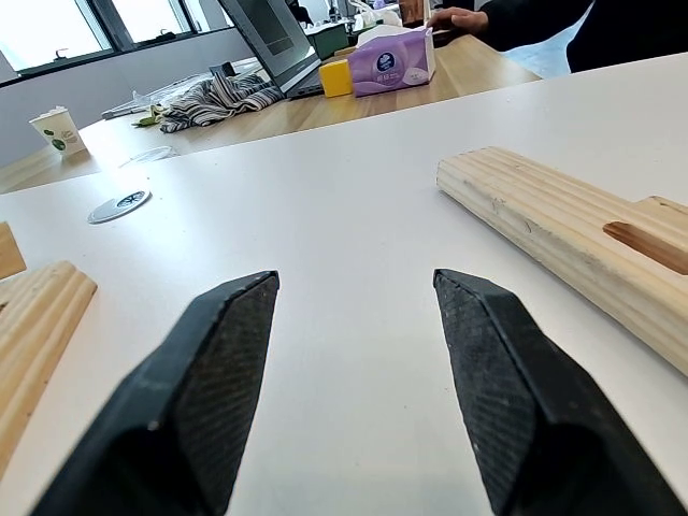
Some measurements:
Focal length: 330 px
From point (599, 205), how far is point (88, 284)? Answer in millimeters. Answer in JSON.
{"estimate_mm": 291}
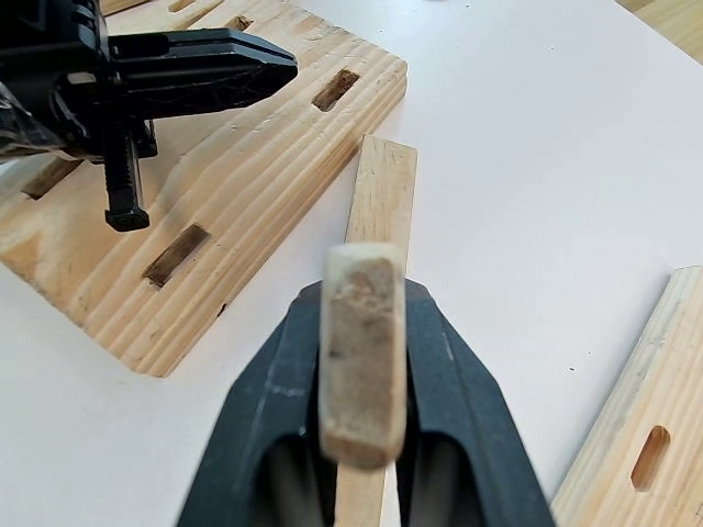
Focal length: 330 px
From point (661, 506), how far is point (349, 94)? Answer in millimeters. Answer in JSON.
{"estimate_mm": 271}
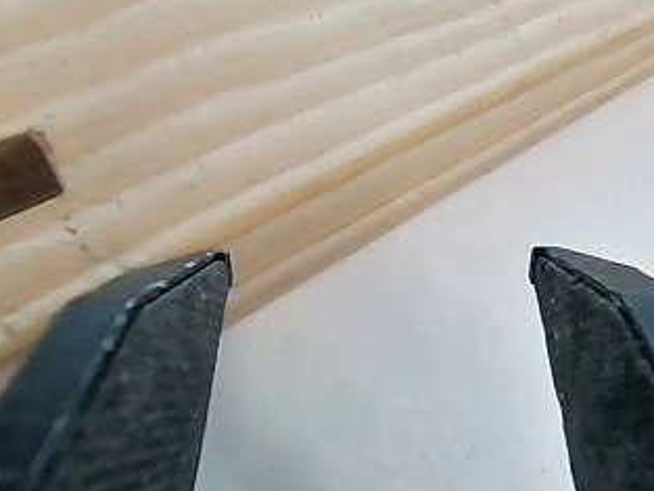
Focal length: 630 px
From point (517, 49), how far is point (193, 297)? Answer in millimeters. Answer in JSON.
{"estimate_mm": 99}
